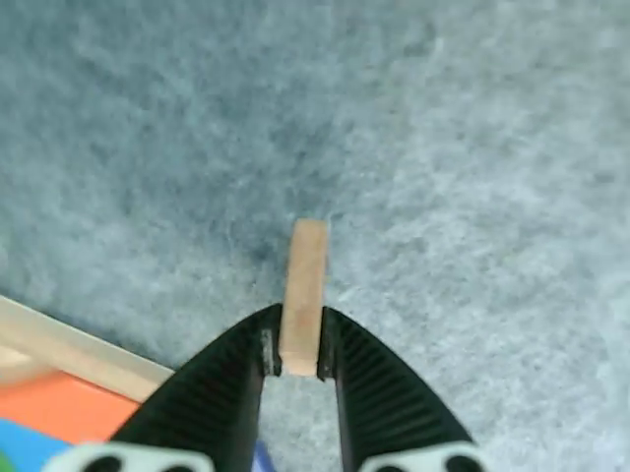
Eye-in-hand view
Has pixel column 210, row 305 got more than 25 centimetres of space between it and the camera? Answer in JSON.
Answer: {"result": false}
